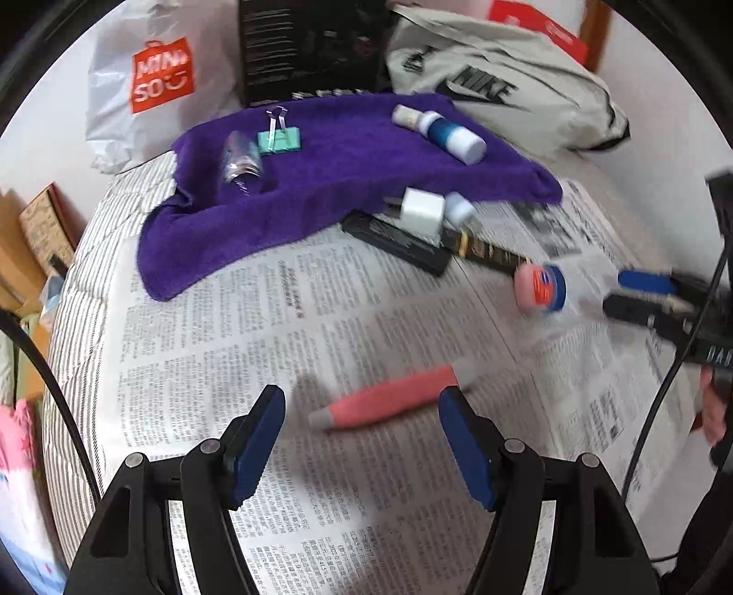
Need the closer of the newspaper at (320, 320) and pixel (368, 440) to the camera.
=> Pixel (368, 440)
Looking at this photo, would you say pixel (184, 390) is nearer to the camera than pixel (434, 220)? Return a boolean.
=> True
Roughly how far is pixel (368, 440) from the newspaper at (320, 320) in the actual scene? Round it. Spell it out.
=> Seven centimetres
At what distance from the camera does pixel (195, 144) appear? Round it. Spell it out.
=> Twenty-two centimetres
